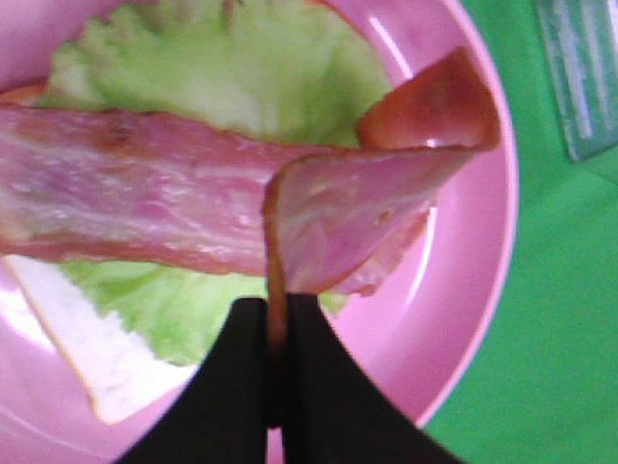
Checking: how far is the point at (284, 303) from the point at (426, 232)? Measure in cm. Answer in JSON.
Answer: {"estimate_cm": 13.6}
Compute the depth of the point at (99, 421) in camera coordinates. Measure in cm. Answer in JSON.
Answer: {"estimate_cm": 22.0}
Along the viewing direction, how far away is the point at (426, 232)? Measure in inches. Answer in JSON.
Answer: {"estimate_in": 9.5}
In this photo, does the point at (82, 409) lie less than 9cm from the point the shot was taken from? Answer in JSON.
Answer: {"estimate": false}
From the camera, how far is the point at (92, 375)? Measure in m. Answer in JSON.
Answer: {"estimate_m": 0.199}
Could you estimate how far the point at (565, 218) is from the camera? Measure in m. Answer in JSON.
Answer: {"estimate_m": 0.276}
